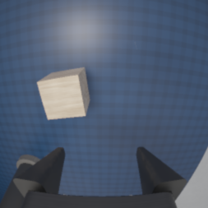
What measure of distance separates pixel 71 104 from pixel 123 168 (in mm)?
218

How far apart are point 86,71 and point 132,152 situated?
0.635 ft

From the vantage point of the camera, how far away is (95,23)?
0.648ft

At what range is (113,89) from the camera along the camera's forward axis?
0.241m

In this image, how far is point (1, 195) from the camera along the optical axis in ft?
1.426

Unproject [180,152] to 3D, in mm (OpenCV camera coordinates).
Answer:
(184, 113, 299)

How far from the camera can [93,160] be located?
310 mm

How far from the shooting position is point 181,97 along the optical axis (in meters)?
0.243

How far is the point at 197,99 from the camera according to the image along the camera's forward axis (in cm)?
24.3

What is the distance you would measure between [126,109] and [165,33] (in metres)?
0.149

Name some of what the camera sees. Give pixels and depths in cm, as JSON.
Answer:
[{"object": "block", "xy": [65, 94], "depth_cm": 18.4}]

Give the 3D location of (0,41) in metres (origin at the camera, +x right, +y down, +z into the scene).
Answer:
(-0.189, -0.120, 0.202)

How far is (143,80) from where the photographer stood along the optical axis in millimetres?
233

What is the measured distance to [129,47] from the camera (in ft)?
0.697

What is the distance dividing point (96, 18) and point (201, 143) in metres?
0.349
